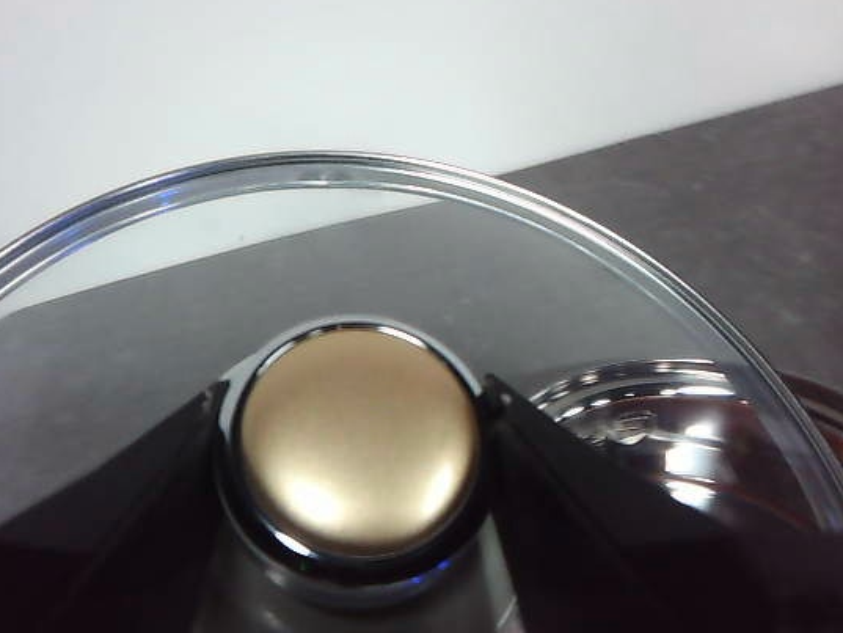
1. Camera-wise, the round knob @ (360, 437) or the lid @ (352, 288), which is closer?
The round knob.
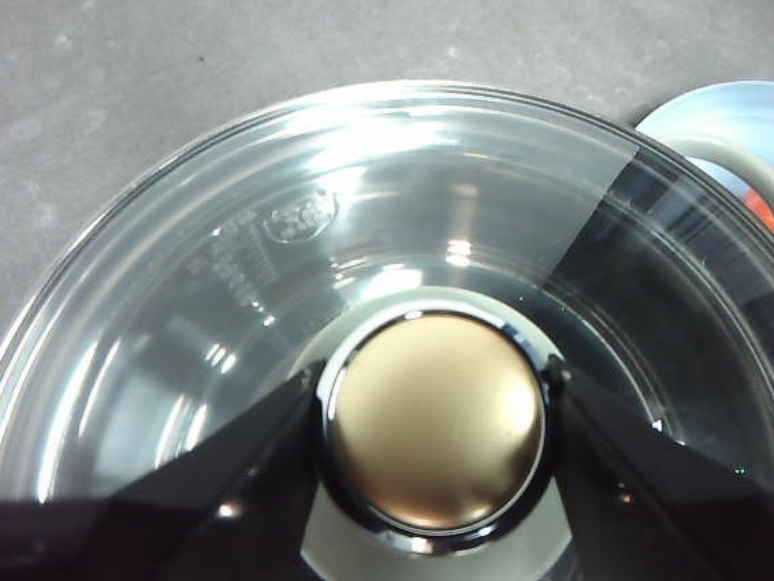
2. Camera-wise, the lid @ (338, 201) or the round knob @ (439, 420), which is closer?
The round knob.
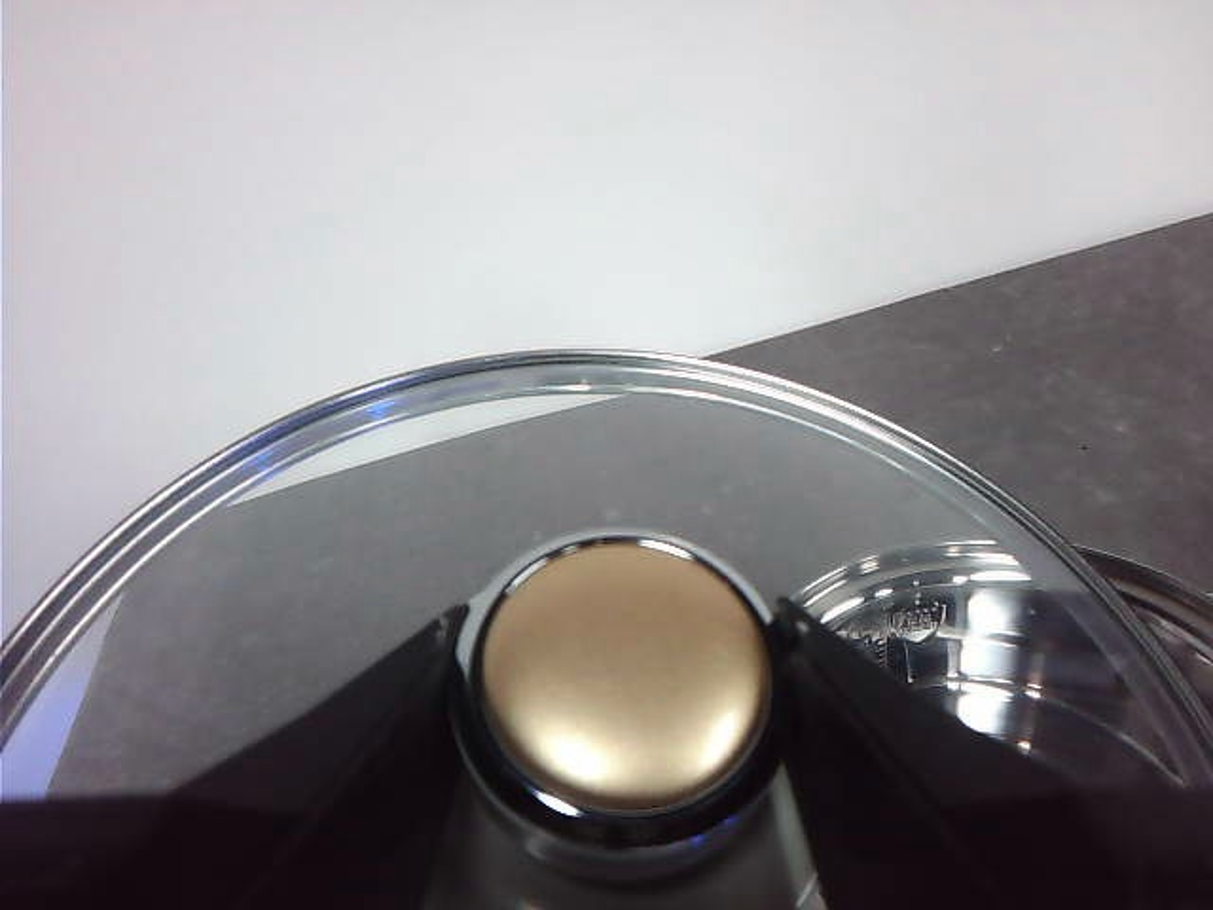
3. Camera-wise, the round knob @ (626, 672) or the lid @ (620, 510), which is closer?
The round knob.
